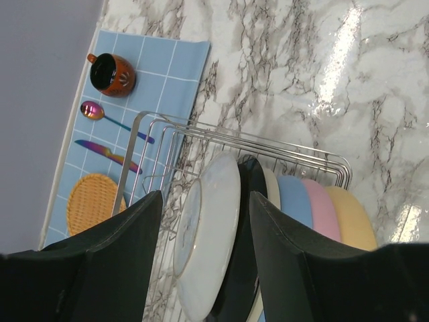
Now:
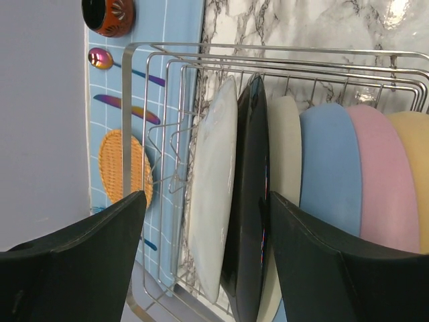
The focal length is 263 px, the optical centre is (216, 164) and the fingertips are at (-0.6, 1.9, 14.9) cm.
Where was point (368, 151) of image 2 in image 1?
[315, 207]
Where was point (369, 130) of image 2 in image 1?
[315, 195]
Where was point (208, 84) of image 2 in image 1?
[192, 147]
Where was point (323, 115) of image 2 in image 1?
[289, 183]
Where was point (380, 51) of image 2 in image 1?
[319, 150]
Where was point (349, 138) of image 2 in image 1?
[305, 198]
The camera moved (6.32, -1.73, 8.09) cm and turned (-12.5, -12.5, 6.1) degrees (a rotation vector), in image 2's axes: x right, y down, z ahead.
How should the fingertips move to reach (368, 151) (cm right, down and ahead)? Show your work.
Same point in image 1: (315, 207)
Lens distortion: small
With the camera's turn undone = (315, 207) rotated by (12.5, 12.5, -6.1) degrees = (388, 136)
Disparity in x = 388 − 368 = 20 px
Pixels from centre = 388 − 216 = 172 px
Depth = (focal length × move right − pixels from centre × move ahead) ÷ disparity = (263 × 6.32 − 172 × 8.09) ÷ 20 = (1662.16 − 1391.48) ÷ 20 = 270.68 ÷ 20 = 13.5 cm
Right of the camera = (x − centre x) × depth ÷ focal length = (368 − 216) × 13.5 ÷ 263 = 7.8 cm
Down from the camera = (y − centre y) × depth ÷ focal length = (151 − 164) × 13.5 ÷ 263 = -0.7 cm
From the fingertips = (right, down, depth) − fingertips = (7.8, -0.7, 13.5) − (-0.6, 1.9, 14.9) = (8.4, -2.6, -1.4) cm
Between the fingers? no
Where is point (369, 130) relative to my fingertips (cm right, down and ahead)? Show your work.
Same point in image 1: (315, 195)
Lens distortion: small
With the camera's turn undone = (315, 195) rotated by (12.5, 12.5, -6.1) degrees = (388, 122)
Disparity in x = 388 − 369 = 19 px
Pixels from centre = 388 − 216 = 172 px
Depth = (focal length × move right − pixels from centre × move ahead) ÷ disparity = (263 × 6.32 − 172 × 8.09) ÷ 19 = (1662.16 − 1391.48) ÷ 19 = 270.68 ÷ 19 = 14.2 cm
Right of the camera = (x − centre x) × depth ÷ focal length = (369 − 216) × 14.2 ÷ 263 = 8.3 cm
Down from the camera = (y − centre y) × depth ÷ focal length = (130 − 164) × 14.2 ÷ 263 = -1.8 cm
From the fingertips = (right, down, depth) − fingertips = (8.3, -1.8, 14.2) − (-0.6, 1.9, 14.9) = (8.9, -3.7, -0.7) cm
Between the fingers? no
